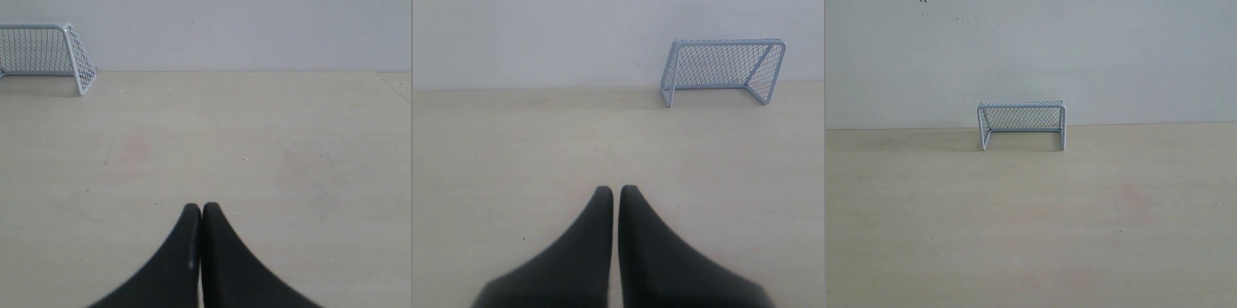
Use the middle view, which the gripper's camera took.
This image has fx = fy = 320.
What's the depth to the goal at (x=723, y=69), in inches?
The goal at (x=723, y=69) lies at roughly 26.4 in from the camera.
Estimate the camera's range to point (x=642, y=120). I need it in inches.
Looking through the camera, point (x=642, y=120) is about 22.3 in away.
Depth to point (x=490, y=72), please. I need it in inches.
Measured from the camera, point (x=490, y=72) is 25.5 in away.
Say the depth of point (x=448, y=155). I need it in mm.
Relative to the camera, point (x=448, y=155) sits at a depth of 467 mm.
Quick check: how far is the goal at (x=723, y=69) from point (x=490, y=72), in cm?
The straight-line distance between the goal at (x=723, y=69) and point (x=490, y=72) is 48.3 cm.
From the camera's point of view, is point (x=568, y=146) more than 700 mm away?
no
